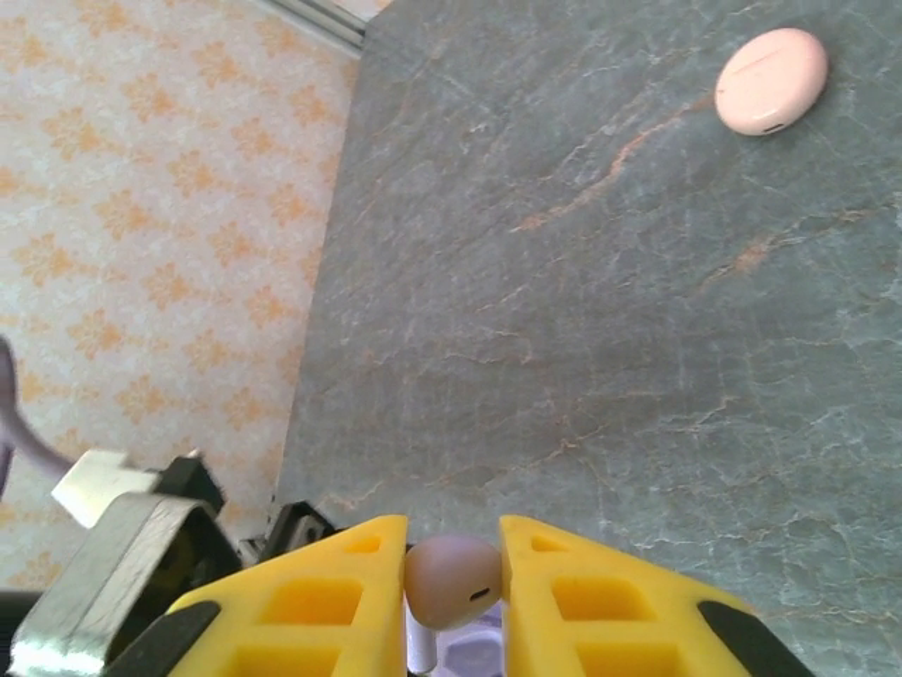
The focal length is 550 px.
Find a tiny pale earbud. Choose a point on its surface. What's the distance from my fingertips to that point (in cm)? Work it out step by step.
Where the fingertips would meet: pixel (458, 541), depth ≈ 9.3 cm
Tiny pale earbud: pixel (453, 571), depth ≈ 8.5 cm
Ahead = object depth - fingertip depth = 8.5 - 9.3 = -0.8 cm
Right of the fingertips ≈ -0.1 cm
Down from the fingertips ≈ 0.2 cm
Total distance = sqrt(ahead^2 + right^2 + down^2) = sqrt((-0.8)^2 + (-0.1)^2 + 0.2^2) = 0.8 cm
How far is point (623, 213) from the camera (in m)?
0.343
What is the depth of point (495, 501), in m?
0.386
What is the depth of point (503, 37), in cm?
47.7
